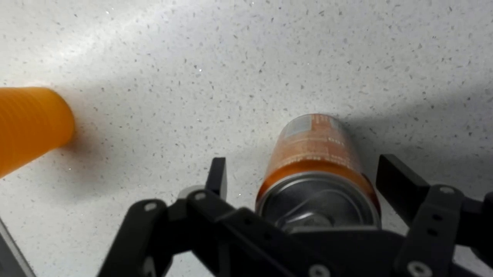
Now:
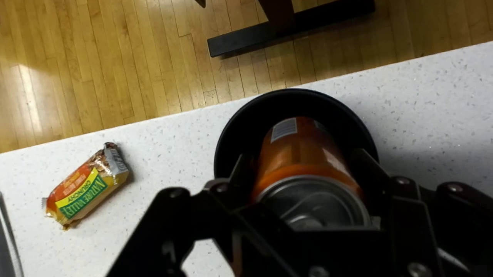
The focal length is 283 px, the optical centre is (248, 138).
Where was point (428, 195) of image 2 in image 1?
on the gripper
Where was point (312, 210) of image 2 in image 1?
moved
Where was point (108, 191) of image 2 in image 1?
out of view
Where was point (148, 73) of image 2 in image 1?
out of view
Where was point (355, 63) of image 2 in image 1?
out of view
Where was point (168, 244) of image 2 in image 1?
on the gripper
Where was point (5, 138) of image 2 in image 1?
out of view
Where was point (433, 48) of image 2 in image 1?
out of view
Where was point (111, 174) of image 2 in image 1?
out of view
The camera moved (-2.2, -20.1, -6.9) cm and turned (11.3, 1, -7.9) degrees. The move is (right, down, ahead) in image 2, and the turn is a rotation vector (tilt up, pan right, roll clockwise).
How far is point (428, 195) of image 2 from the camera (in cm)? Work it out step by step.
Match in image 1: it moves with the camera, so can't triangulate
Estimated depth ≈ 12.0 cm
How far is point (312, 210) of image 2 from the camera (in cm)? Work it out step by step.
Match in image 1: it moved, so can't triangulate
Estimated depth ≈ 12.6 cm
